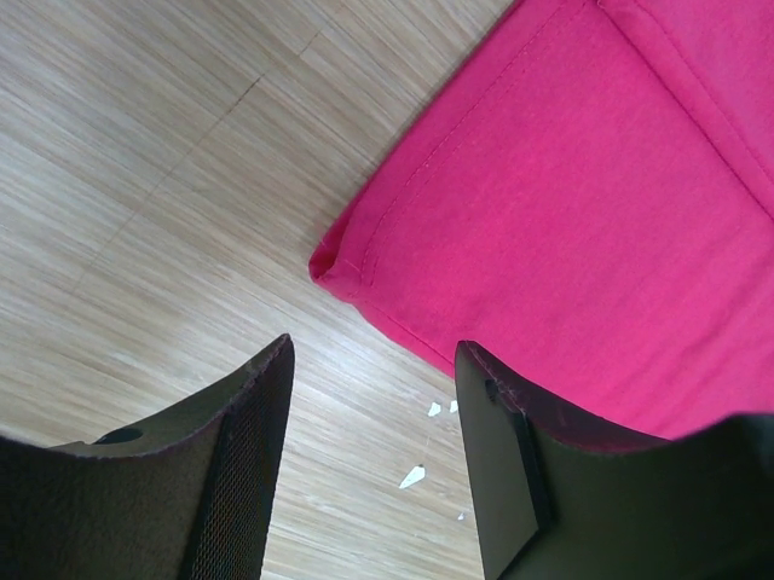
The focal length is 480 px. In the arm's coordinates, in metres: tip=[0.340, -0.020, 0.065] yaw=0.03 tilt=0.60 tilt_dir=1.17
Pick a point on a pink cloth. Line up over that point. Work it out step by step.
Pink cloth: at (569, 218)
Spot straight below the gripper: (344, 296)
Gap right in the image: about 0.102 m
Gap up in the image: about 0.028 m
Image right, in the arm's axes = (cos(yaw), sin(yaw)) = (cos(0.03), sin(0.03)) = (1.000, 0.030)
Image up, in the arm's axes = (-sin(yaw), cos(yaw)) = (-0.030, 1.000)
Move = gap right * image right + gap up * image up = 0.102 * (1.000, 0.030) + 0.028 * (-0.030, 1.000) = (0.101, 0.031) m
Goal = tip + move = (0.340, -0.020) + (0.101, 0.031) = (0.441, 0.011) m
Distance to move = sqrt(0.101^2 + 0.031^2) = 0.106 m
Lined up before moving (within 0.02 m)? 0.106 >= 0.02, so no
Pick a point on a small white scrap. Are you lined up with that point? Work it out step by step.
Small white scrap: at (415, 476)
Spot straight below the gripper: (344, 296)
Gap right in the image: about 0.035 m
Gap up in the image: about -0.104 m
Image right, in the arm's axes = (cos(yaw), sin(yaw)) = (cos(0.03), sin(0.03)) = (1.000, 0.030)
Image up, in the arm's axes = (-sin(yaw), cos(yaw)) = (-0.030, 1.000)
Move = gap right * image right + gap up * image up = 0.035 * (1.000, 0.030) + (-0.104) * (-0.030, 1.000) = (0.038, -0.103) m
Goal = tip + move = (0.340, -0.020) + (0.038, -0.103) = (0.378, -0.123) m
Distance to move = sqrt(0.038^2 + (-0.103)^2) = 0.110 m
Lined up (within 0.02 m)? 0.110 >= 0.02, so no
